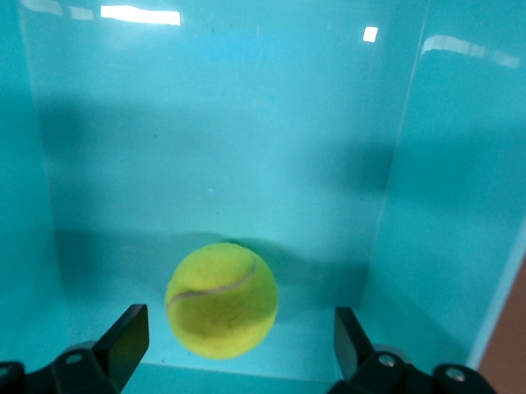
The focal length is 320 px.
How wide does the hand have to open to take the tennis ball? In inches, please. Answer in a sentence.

To grasp the tennis ball, the gripper must open about 2.4 inches.

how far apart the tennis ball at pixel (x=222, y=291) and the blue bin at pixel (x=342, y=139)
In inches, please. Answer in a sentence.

Between the tennis ball at pixel (x=222, y=291) and the blue bin at pixel (x=342, y=139), the distance is 4.3 inches.

